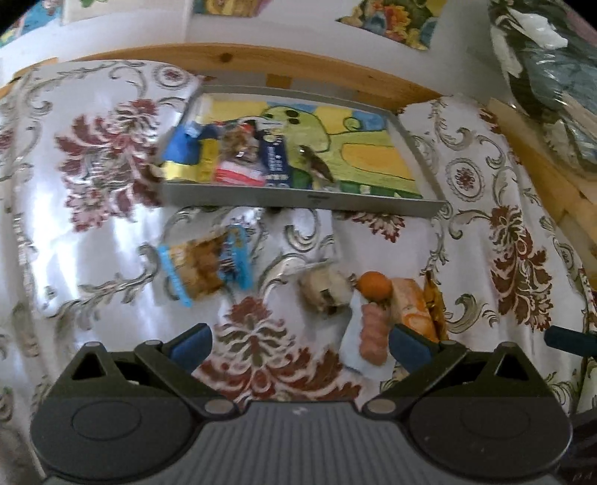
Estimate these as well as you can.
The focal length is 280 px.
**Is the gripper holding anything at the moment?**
No, the gripper's jaws are open and nothing is held between them.

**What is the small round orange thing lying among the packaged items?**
It looks like a small orange citrus fruit, such as a mandarin.

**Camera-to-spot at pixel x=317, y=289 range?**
Approximately 27.5 cm

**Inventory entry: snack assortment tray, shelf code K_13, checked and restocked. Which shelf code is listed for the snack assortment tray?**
The snack assortment tray is listed under shelf code K_13.

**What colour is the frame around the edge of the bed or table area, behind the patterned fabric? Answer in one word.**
Brown

